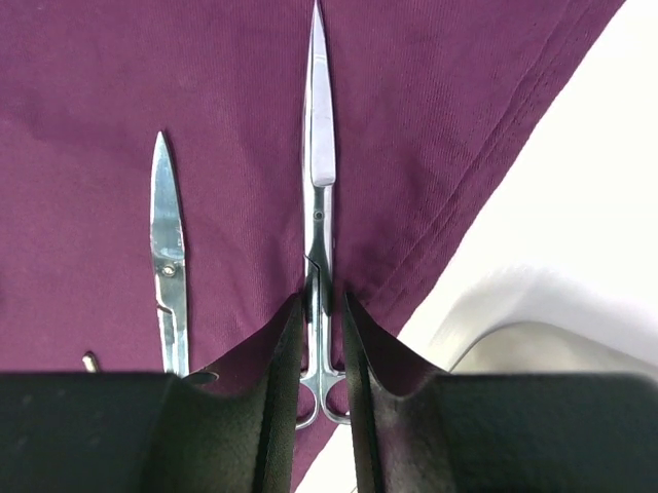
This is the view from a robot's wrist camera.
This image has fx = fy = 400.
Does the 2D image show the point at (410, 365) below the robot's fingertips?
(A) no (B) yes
B
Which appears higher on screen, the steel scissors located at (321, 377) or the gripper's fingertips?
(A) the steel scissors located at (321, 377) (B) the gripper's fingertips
B
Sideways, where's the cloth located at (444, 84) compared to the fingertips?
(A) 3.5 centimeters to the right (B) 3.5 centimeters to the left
A
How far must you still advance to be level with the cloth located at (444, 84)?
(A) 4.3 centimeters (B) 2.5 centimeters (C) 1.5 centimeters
B
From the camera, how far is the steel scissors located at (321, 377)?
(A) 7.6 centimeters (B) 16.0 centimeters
B
